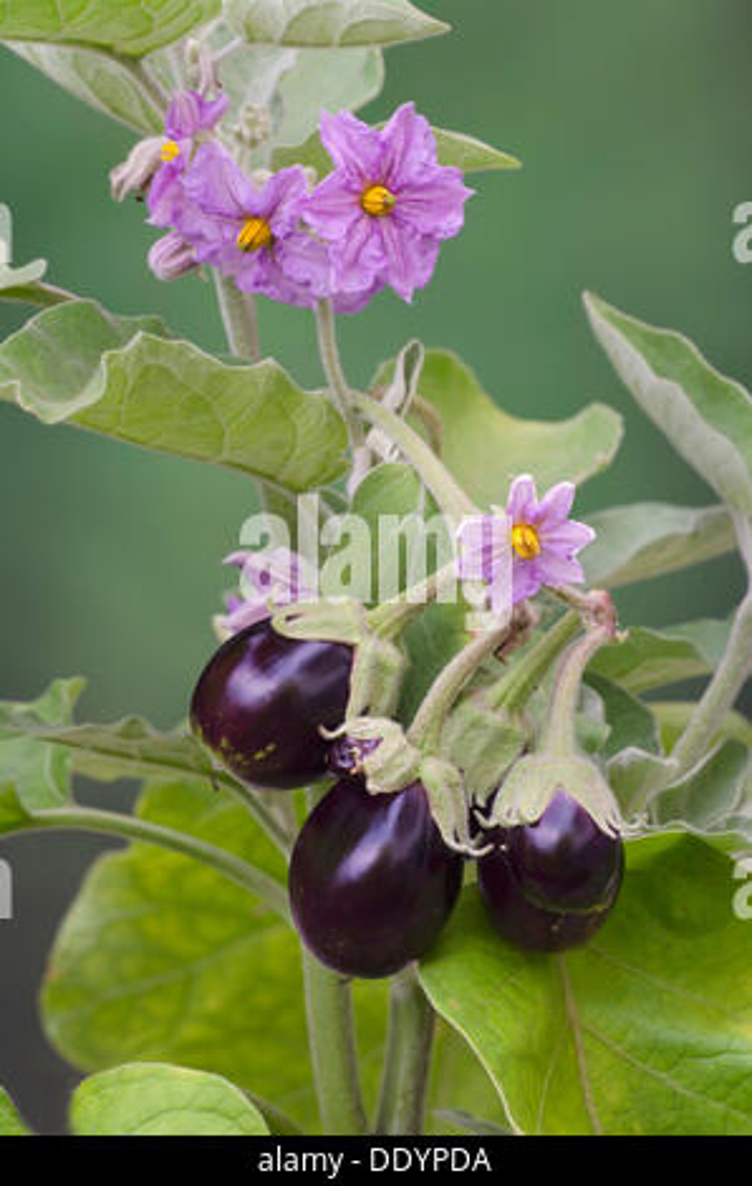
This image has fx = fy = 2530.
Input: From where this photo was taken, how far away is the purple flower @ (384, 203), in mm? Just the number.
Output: 651
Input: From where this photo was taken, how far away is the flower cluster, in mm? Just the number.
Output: 661
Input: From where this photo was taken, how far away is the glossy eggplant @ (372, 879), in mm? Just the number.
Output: 630
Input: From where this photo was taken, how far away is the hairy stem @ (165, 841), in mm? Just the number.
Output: 751
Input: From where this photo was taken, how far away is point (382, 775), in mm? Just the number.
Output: 627
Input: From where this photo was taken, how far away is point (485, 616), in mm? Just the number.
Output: 633
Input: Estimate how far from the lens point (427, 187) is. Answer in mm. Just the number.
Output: 657
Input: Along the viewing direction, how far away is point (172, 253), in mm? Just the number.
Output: 676
